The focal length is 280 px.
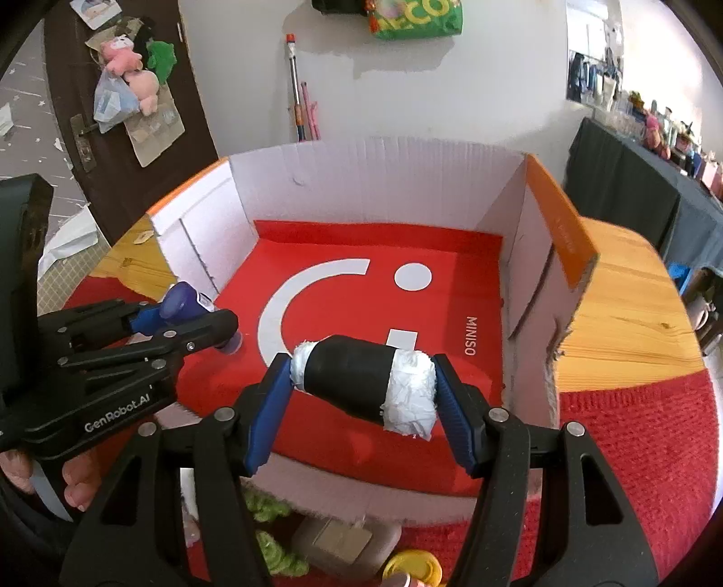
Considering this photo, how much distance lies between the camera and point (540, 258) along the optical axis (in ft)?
0.471

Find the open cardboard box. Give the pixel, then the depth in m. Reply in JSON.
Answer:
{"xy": [375, 190], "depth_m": 0.231}

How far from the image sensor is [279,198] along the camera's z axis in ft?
0.854

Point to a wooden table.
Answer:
(628, 307)

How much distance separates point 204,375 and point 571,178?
138.8cm

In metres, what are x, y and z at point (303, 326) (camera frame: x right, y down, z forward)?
(-0.044, 0.030, 0.216)

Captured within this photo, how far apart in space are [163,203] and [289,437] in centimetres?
19.7

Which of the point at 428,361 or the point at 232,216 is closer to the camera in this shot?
the point at 428,361

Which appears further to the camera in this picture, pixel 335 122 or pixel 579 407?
pixel 335 122

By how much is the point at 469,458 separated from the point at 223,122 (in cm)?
165.1

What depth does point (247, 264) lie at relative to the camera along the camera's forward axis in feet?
0.918

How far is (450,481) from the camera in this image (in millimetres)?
118

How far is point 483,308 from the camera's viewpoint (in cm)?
20.4

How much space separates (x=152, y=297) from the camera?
27.6 cm

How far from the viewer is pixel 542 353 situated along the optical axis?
0.125 meters

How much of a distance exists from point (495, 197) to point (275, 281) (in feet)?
0.688

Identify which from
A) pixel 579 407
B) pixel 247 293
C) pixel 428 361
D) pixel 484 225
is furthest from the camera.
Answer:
pixel 247 293

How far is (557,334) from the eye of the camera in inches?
4.39

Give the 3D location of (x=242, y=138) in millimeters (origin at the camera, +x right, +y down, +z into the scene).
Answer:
(-625, -801, 1240)
